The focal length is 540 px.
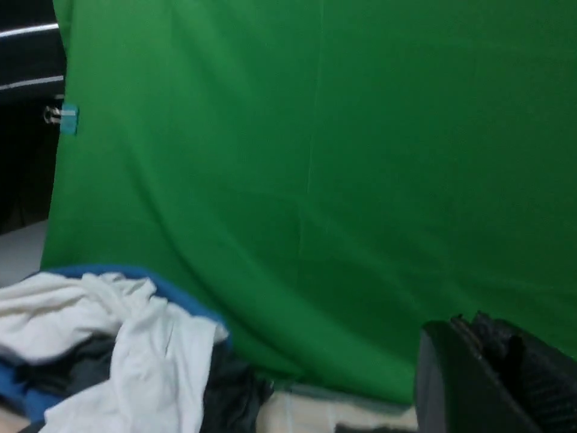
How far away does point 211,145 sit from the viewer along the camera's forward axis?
658 mm

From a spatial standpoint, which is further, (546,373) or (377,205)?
(377,205)

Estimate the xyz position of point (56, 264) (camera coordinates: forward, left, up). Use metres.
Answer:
(0.700, 0.305, -0.064)

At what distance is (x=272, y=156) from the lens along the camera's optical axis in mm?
651

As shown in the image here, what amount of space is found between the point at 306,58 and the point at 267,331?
32.9 centimetres

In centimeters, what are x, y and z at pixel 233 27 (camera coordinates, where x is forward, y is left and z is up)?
(62.8, 6.4, 21.8)

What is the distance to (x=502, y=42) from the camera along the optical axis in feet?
2.033

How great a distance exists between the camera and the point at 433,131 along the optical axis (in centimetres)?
63.7

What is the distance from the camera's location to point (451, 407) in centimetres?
9.3

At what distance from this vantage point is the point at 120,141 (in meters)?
0.666

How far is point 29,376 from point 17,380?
11 millimetres

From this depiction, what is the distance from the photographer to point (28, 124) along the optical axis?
1.163 m

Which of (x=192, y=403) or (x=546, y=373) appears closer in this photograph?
(x=546, y=373)

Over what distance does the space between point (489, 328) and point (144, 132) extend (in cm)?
60.8

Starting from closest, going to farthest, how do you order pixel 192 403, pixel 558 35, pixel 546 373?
pixel 546 373 < pixel 192 403 < pixel 558 35

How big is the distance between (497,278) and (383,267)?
133 mm

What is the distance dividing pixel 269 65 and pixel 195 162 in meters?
0.146

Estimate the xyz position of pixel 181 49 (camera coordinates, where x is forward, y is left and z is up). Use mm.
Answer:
(649, 128, 201)

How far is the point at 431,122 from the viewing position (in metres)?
0.635

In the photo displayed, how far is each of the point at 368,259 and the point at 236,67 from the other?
0.910 feet

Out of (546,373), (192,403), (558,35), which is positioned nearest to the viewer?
(546,373)

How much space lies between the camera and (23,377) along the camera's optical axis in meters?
0.510

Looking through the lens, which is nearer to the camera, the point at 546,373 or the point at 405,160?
the point at 546,373
